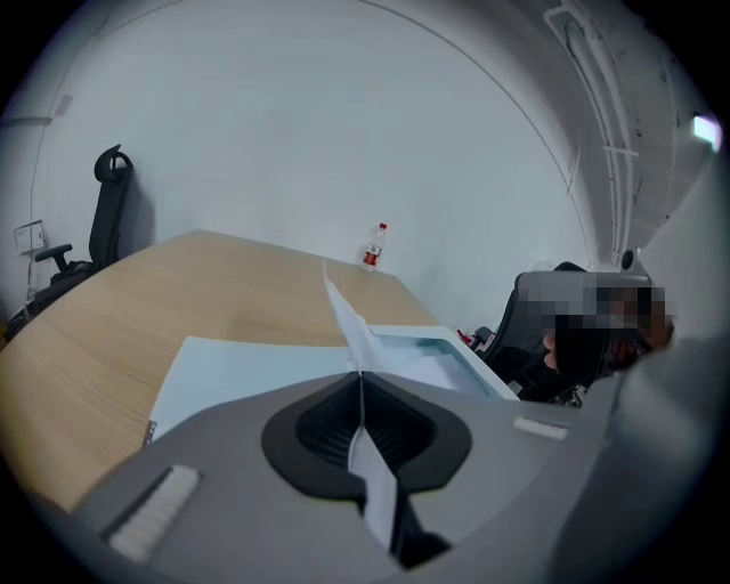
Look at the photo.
How far is the spot at pixel x=262, y=281 from me, looking through this camera? Answer in inches. Answer: Estimated at 16.6 inches.
I'm trying to figure out how much farther back the spot at pixel x=424, y=204 is than the spot at pixel x=250, y=179. Any idea? Answer in inches. Answer: It's 8.6 inches deeper.
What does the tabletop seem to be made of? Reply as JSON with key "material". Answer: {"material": "wood or wood laminate"}
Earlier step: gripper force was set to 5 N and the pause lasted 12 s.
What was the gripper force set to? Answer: It was 5 N.
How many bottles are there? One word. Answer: One
Depth reading at the spot at pixel x=302, y=241? Answer in inches. Answer: It's about 28.5 inches away.
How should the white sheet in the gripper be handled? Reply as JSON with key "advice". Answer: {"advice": "Hold it gently and move slowly so it doesn't crease or tear."}
I'd like to know which is nearer the camera: the spot at pixel x=505, y=285 or the spot at x=241, y=371. Answer: That's the spot at x=241, y=371.
